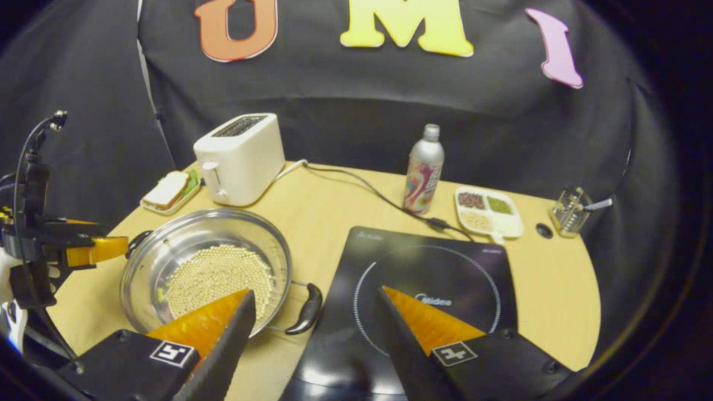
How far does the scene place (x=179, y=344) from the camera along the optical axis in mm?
64

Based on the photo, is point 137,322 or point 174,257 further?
point 174,257

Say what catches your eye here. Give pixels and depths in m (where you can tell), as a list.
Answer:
- pot (189, 237): 0.349 m
- cooktop (431, 286): 0.315 m
- cable (371, 188)

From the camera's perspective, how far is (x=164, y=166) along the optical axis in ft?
2.83

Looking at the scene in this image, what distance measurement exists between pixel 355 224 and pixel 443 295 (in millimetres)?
256

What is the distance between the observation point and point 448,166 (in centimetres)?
72.3

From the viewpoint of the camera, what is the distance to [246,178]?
1.658 ft

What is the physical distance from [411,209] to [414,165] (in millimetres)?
113

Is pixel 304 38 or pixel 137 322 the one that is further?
pixel 304 38

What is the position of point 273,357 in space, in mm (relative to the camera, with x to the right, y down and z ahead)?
(-102, 248, 259)

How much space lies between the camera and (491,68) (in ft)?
1.66

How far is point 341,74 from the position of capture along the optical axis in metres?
0.61

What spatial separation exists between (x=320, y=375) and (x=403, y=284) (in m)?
0.17

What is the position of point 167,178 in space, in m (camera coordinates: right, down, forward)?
(-0.535, -0.075, 0.548)

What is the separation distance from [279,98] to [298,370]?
2.538 ft

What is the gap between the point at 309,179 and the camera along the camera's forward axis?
0.66 m

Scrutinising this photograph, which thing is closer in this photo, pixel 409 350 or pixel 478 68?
pixel 409 350

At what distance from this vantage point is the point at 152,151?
77.2cm
